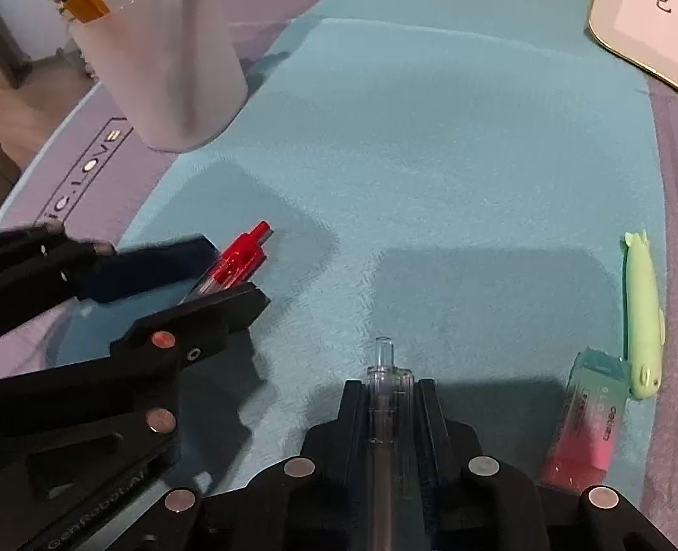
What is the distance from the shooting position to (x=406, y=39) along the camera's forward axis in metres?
0.22

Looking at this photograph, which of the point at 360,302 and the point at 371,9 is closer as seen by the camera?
the point at 360,302

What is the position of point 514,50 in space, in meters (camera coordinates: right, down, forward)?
(0.105, -0.145, 0.201)

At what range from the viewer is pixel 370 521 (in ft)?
0.34

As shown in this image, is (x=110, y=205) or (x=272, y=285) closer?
(x=272, y=285)

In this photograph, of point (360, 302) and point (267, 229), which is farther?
point (267, 229)

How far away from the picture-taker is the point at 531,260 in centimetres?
13.9

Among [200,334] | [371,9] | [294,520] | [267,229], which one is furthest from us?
[371,9]

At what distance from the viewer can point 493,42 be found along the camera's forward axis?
0.21 metres

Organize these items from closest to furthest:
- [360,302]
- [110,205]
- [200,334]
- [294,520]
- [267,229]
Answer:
[294,520] < [200,334] < [360,302] < [267,229] < [110,205]

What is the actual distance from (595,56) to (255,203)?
236 mm

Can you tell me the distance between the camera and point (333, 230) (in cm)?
16.0

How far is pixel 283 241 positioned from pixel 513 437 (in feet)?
0.38

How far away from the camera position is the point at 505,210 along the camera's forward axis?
15.0cm

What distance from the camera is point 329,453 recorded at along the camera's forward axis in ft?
0.28

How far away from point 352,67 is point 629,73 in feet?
0.60

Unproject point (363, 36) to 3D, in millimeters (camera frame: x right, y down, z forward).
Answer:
(12, -160, 228)

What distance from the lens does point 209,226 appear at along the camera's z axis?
17.5cm

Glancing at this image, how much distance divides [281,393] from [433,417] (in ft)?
0.20

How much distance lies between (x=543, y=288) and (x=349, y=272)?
0.07 meters

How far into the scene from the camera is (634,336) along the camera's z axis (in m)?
0.11

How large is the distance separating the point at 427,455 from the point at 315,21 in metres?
0.29

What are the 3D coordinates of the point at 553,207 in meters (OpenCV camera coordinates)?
(0.090, -0.030, 0.147)
